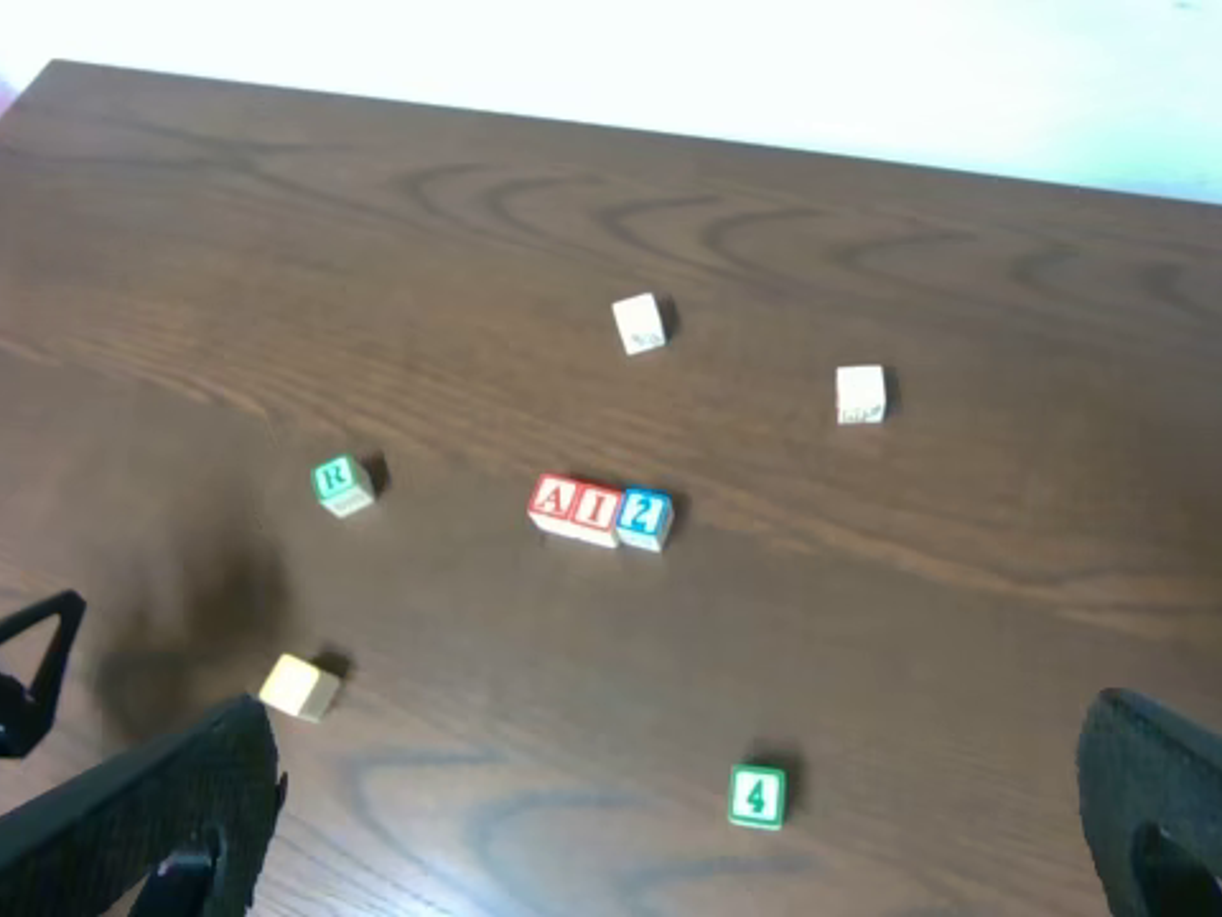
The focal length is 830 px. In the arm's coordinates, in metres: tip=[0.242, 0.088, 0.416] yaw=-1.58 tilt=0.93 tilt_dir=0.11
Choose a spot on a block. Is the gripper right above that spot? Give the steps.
Block: at (754, 780)
Where the gripper would land: (780, 866)
Offset right in the image ≈ -0.010 m
Offset up in the image ≈ 0.043 m
Image right, in the arm's axes = (cos(yaw), sin(yaw)) = (cos(-1.58), sin(-1.58)) = (-0.009, -1.000)
Image up, in the arm's axes = (-sin(yaw), cos(yaw)) = (1.000, -0.009)
Move = offset right × image right + offset up × image up = -0.010 × (-0.009, -1.000) + 0.043 × (1.000, -0.009) = (0.043, 0.010) m
New position = tip + move = (0.242, 0.088) + (0.043, 0.010) = (0.285, 0.098) m
Length of the move = √(0.043² + 0.010²) = 0.044 m
Lined up (within 0.02 m)? 0.044 ≥ 0.02, so no
